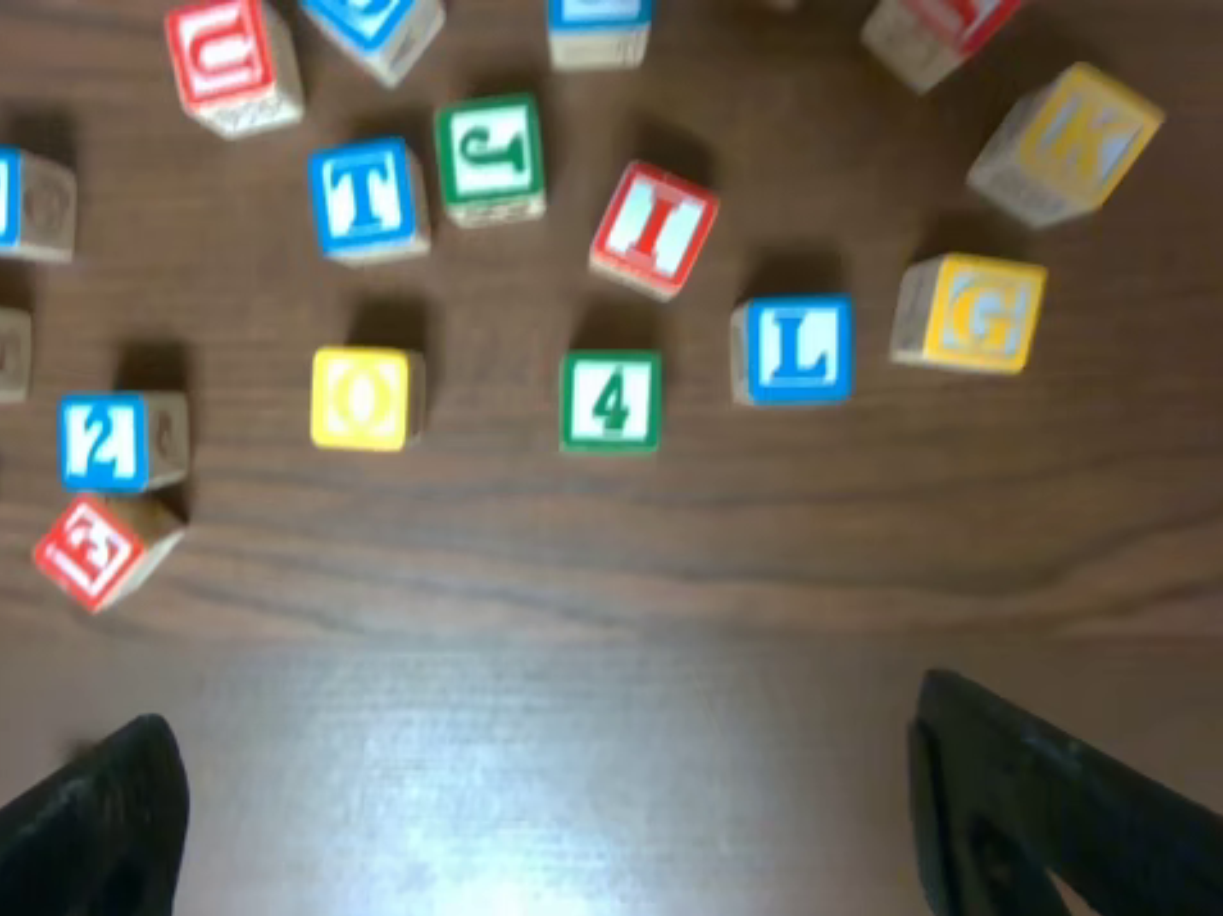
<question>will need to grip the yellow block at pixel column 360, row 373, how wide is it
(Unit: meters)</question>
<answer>0.031</answer>
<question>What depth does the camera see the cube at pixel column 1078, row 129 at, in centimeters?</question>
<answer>23.7</answer>
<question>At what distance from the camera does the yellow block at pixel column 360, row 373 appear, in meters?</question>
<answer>0.260</answer>
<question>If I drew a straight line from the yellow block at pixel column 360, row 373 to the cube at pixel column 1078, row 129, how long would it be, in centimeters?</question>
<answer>22.2</answer>
